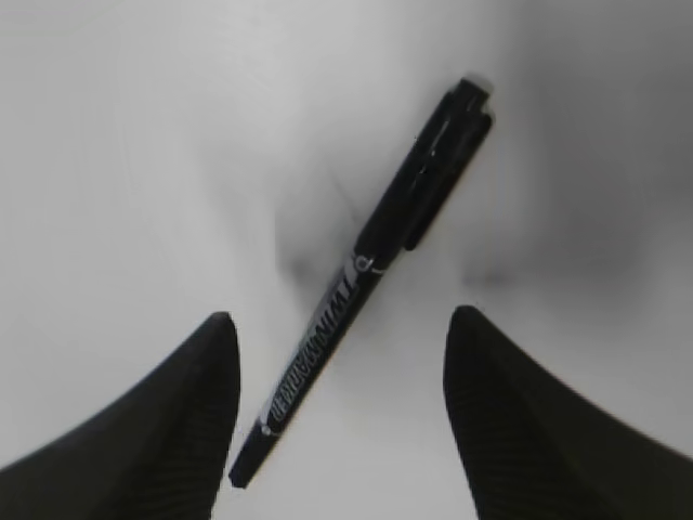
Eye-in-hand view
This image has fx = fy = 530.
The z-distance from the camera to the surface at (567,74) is 0.12 metres.
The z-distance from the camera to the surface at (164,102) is 0.13 metres.
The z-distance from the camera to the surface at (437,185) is 0.13 metres.
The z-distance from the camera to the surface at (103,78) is 0.13 metres.
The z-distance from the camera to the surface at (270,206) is 0.14 metres.
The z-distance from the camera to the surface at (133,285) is 0.15 metres.
